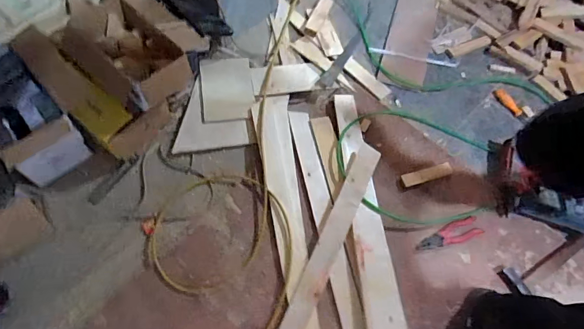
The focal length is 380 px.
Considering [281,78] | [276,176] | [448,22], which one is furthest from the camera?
[448,22]

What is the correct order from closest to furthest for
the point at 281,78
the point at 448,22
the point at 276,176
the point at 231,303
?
the point at 231,303 → the point at 276,176 → the point at 281,78 → the point at 448,22

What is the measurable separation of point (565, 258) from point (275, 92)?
0.943 meters

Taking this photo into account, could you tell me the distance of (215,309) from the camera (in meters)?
0.945

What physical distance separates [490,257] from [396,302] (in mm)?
316

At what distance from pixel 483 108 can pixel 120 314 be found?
1208 mm

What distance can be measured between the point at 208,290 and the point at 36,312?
0.409 metres

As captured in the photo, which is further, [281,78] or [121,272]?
[281,78]

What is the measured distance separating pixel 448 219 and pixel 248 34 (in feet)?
2.752

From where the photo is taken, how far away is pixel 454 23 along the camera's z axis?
1.349 meters

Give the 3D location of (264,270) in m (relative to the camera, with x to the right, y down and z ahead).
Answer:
(-0.071, 0.275, 0.992)

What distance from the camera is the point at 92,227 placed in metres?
1.021

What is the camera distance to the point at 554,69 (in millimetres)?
1299

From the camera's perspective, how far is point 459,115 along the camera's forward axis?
121.6 centimetres

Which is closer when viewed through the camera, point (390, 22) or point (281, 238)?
point (281, 238)

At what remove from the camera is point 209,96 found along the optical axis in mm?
1166

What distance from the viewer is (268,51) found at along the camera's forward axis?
1.297 metres

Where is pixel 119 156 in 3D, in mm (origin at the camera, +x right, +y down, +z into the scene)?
(-492, -22, 1090)

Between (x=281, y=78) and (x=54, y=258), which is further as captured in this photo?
(x=281, y=78)

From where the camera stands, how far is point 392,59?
4.198 feet

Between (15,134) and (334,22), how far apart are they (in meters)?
1.008

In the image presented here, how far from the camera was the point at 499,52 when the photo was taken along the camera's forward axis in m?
1.315

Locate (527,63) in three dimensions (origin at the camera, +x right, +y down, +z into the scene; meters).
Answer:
(0.804, -0.344, 1.309)
